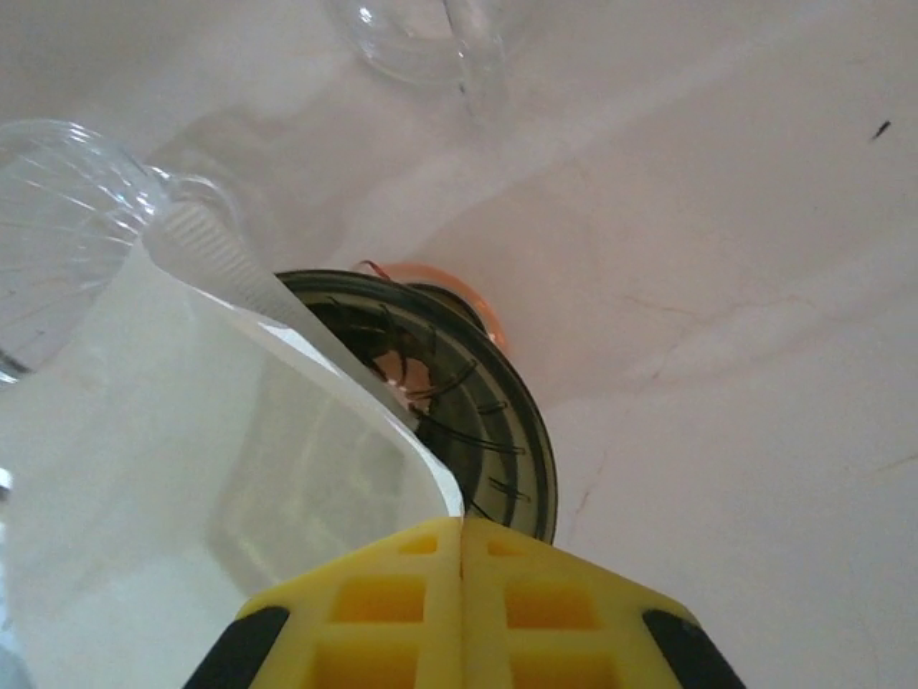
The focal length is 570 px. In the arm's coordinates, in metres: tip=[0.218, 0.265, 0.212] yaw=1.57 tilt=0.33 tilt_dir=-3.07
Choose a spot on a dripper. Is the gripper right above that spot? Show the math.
Dripper: pixel (481, 416)
Spot straight below the gripper: (468, 447)
Gap right in the image ≈ 0.003 m
Gap up in the image ≈ 0.009 m
Image right, in the arm's axes = (cos(yaw), sin(yaw)) = (cos(1.57), sin(1.57)) = (0.001, 1.000)
Image up, in the arm's axes = (-sin(yaw), cos(yaw)) = (-1.000, 0.001)
Move = gap right * image right + gap up * image up = 0.003 * (0.001, 1.000) + 0.009 * (-1.000, 0.001) = (-0.009, 0.003) m
Goal = tip + move = (0.218, 0.265) + (-0.009, 0.003) = (0.209, 0.268) m
Distance to move = sqrt((-0.009)^2 + 0.003^2) = 0.009 m
Lined up (within 0.02 m)? 0.009 < 0.02, so yes
